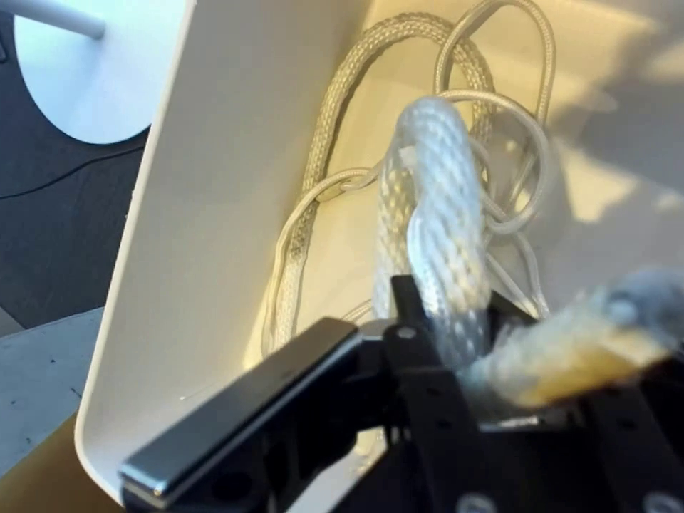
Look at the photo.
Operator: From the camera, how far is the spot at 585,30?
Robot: 30 cm
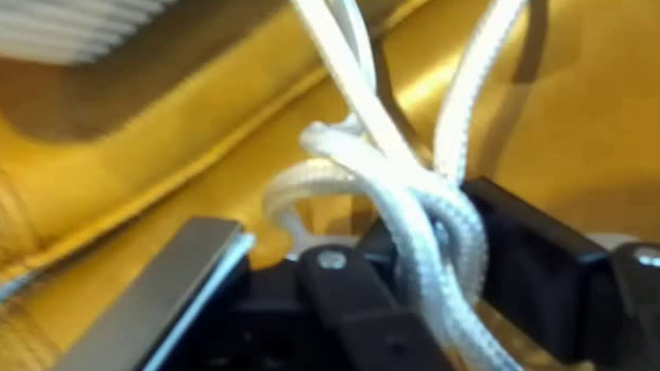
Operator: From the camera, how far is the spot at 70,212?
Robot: 28 cm
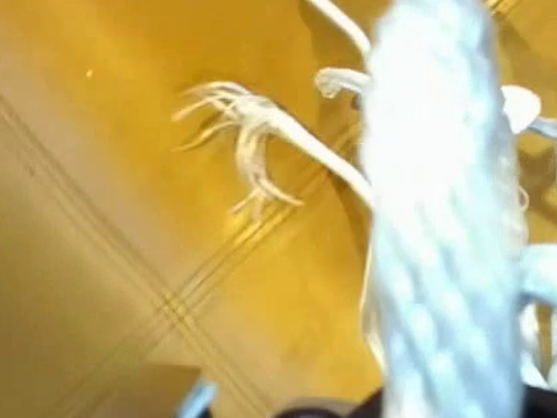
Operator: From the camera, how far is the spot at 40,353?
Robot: 45 cm
